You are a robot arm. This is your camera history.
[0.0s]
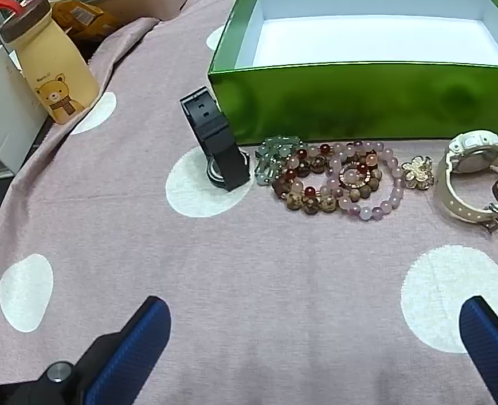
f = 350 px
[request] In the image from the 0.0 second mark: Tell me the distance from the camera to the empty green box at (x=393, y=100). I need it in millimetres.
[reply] 217 millimetres
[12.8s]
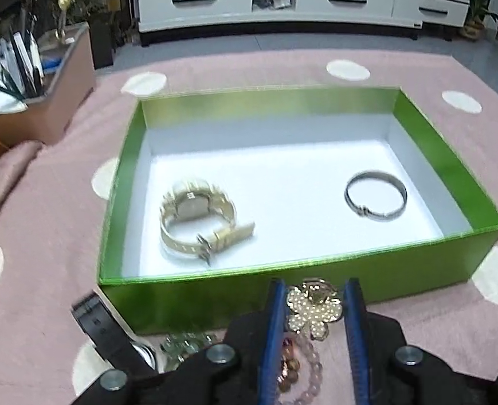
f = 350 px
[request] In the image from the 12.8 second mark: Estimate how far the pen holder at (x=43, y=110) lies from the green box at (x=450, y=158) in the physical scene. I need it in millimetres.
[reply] 444 millimetres
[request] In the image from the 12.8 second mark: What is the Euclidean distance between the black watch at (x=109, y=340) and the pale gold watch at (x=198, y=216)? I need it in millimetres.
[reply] 147 millimetres
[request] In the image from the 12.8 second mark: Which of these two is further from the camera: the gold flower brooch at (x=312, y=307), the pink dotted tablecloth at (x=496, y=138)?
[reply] the pink dotted tablecloth
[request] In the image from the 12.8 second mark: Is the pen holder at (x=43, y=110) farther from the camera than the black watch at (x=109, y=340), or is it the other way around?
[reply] the pen holder
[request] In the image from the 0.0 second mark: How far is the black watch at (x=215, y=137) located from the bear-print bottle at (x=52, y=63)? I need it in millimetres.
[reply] 235 millimetres
